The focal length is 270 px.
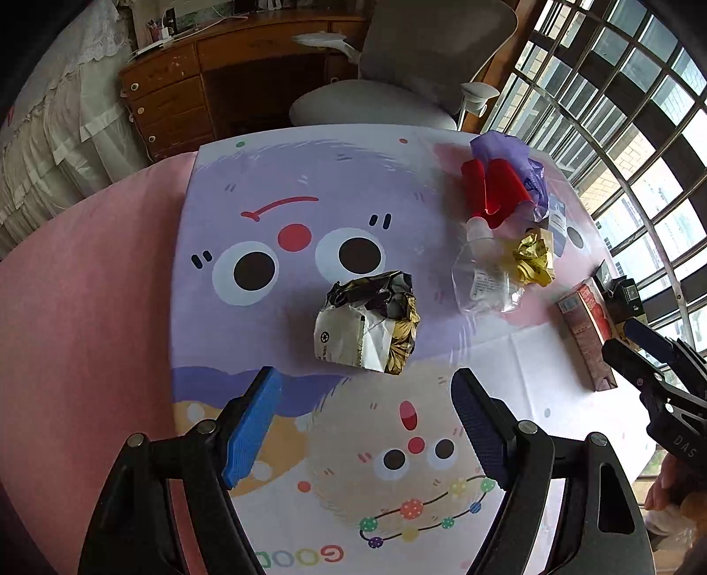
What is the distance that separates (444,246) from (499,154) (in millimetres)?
192

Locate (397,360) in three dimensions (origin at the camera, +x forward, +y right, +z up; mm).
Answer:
(224, 30, -51)

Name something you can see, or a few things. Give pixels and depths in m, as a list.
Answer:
- crumpled black-and-gold wrapper [369, 323]: 0.219 m

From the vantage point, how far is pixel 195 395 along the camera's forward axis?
221mm

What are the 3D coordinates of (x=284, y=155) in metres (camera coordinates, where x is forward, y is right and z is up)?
(0.349, -0.114, 0.212)

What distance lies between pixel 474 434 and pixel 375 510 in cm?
18.9

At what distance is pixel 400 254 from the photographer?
30.9cm

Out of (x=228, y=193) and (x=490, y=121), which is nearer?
(x=228, y=193)

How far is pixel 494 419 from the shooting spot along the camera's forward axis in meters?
0.080

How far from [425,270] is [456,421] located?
0.171 m

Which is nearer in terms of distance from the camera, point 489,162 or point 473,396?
point 473,396

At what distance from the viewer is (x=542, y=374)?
10.98 inches

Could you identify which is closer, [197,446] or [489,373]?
[197,446]

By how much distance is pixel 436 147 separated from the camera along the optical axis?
405mm

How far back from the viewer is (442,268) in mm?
311

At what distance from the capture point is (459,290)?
0.291m

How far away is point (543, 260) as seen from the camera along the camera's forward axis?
26.2 cm

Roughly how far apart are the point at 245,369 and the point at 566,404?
394 mm
